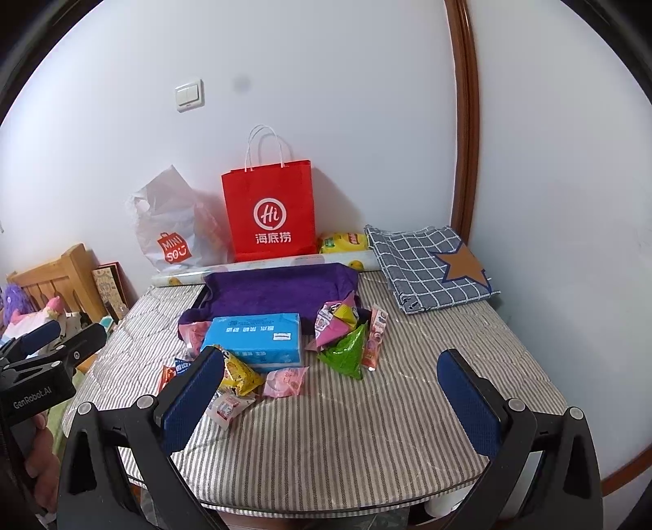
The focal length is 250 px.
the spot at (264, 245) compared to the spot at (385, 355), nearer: spot at (385, 355)
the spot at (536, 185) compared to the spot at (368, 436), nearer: spot at (368, 436)
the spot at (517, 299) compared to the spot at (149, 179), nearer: spot at (517, 299)
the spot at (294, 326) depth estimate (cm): 38.0
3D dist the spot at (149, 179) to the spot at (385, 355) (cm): 82.6
